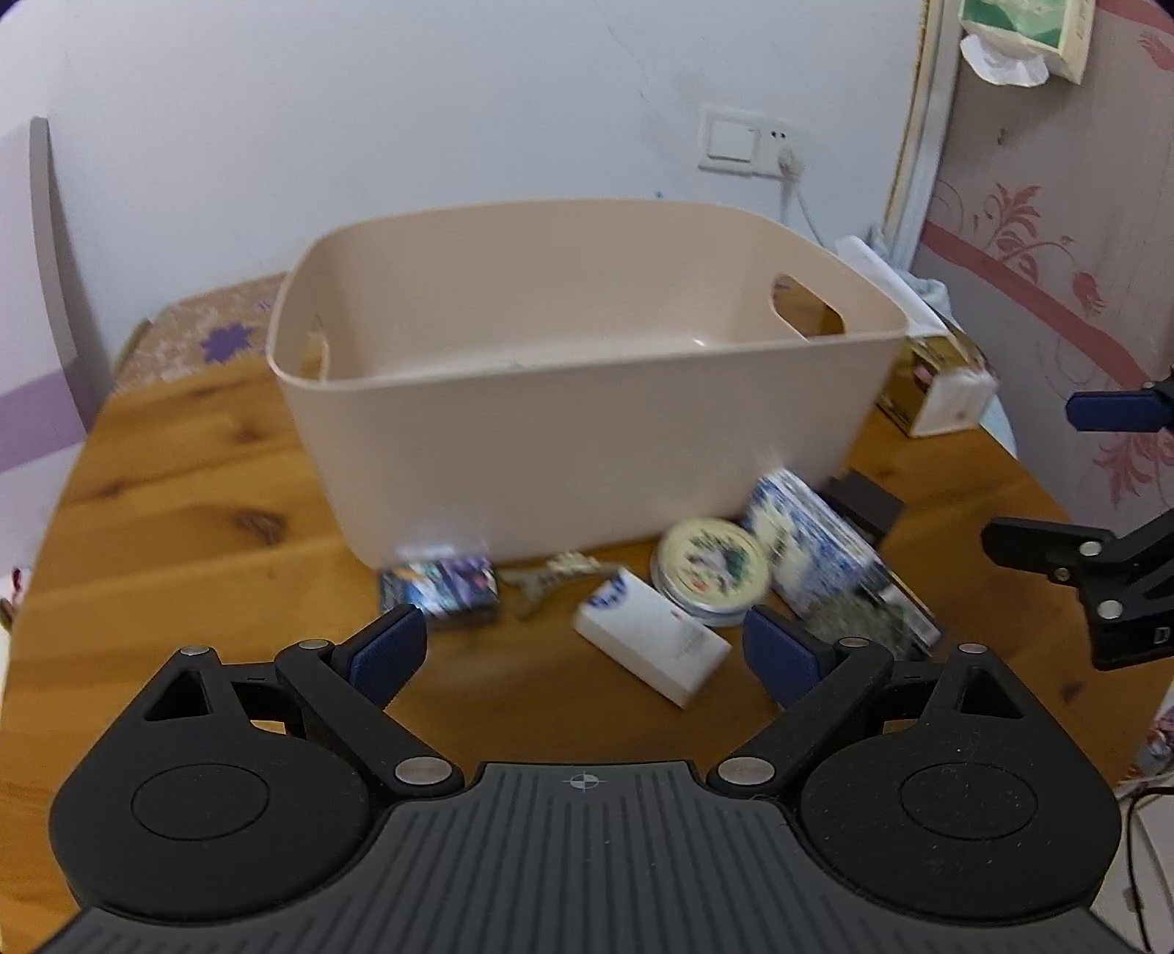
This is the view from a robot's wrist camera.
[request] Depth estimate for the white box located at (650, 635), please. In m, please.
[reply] It's 0.222 m away.
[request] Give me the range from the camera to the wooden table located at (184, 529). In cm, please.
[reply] I'd say 26.1 cm.
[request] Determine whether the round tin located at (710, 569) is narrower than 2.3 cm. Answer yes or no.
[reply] no
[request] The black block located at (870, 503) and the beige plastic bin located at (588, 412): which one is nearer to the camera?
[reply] That's the beige plastic bin.
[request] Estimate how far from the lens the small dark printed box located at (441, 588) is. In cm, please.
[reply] I'd say 22.4 cm.
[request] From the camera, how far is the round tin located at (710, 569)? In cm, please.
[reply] Looks like 24.2 cm.
